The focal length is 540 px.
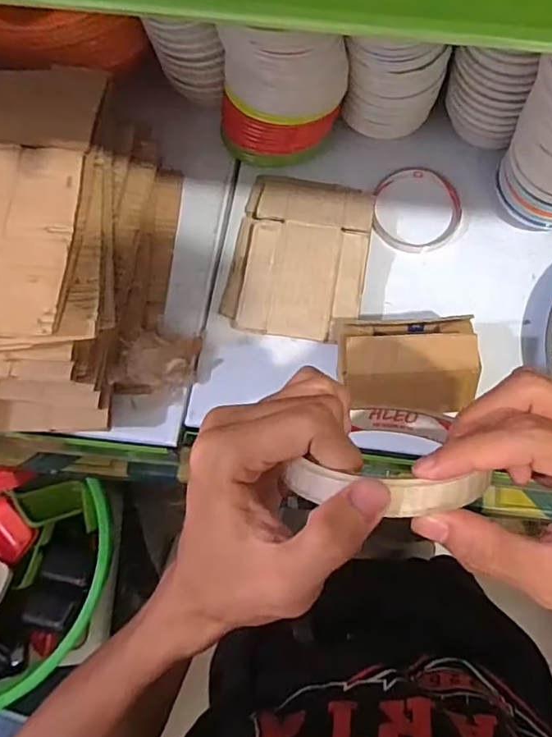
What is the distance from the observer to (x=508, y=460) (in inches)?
7.13

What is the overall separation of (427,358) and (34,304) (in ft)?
0.845

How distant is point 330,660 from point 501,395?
0.344 metres

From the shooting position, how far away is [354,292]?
437 mm

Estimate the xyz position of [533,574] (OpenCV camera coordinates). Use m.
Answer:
(0.095, 0.073, 0.190)

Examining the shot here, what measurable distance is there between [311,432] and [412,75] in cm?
34.2

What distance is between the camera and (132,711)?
0.326 m

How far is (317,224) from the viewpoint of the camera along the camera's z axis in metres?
0.451

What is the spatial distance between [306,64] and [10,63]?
0.215 meters

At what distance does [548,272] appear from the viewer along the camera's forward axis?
0.444 meters

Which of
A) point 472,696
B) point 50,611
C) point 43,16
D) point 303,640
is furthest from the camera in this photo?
point 50,611

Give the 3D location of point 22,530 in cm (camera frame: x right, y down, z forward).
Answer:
(-30.1, 19.3, 74.7)

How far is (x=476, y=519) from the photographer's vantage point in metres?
0.192

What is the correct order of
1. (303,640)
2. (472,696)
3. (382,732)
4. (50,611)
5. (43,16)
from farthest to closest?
(50,611)
(303,640)
(43,16)
(472,696)
(382,732)

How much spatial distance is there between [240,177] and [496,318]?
0.878 feet

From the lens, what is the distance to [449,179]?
18.72 inches

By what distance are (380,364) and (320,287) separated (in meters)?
0.095

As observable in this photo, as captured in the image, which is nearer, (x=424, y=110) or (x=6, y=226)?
(x=6, y=226)

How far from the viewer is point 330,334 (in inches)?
16.98

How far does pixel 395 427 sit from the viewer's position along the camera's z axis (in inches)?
10.76

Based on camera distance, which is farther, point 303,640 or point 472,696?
point 303,640

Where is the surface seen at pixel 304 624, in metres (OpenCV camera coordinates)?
(0.031, 0.213, 0.479)

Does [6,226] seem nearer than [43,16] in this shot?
Yes
